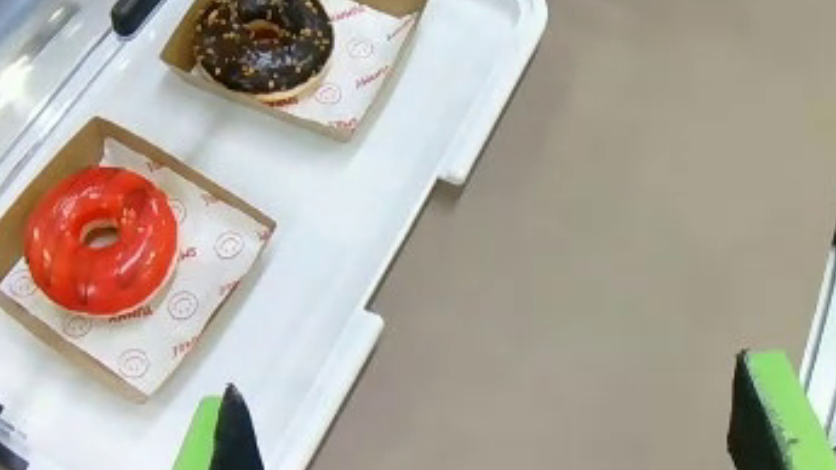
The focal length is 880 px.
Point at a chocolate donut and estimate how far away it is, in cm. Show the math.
Position in the image: (262, 35)
Opposite edges: (197, 38), (333, 38)
Span in the image = 333 - 197 = 136 px
Real span: about 9.0 cm
Distance from the camera = focal length * real span / span in the image = 880 * 9.0 / 136 = 58.2 cm
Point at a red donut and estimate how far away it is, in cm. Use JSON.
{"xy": [102, 241], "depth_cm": 49.1}
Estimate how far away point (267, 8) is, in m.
0.581
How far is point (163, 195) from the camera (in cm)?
50.4
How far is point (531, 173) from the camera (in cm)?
56.6
